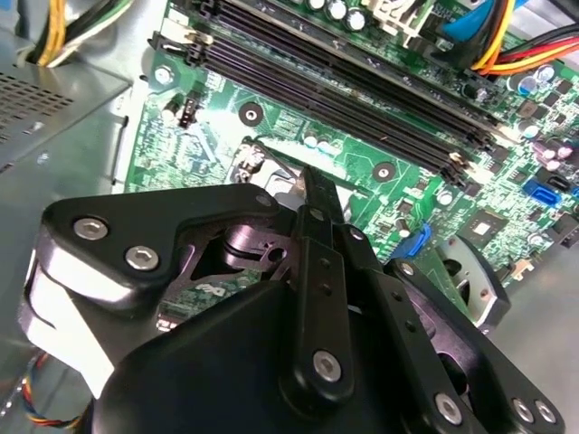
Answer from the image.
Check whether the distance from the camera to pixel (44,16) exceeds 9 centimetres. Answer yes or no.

Yes.

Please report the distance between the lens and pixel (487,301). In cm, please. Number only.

15.0

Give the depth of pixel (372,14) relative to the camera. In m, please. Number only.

0.136

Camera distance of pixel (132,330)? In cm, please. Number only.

6.9

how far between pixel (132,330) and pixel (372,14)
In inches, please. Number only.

5.3

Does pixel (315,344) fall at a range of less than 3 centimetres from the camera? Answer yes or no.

No.

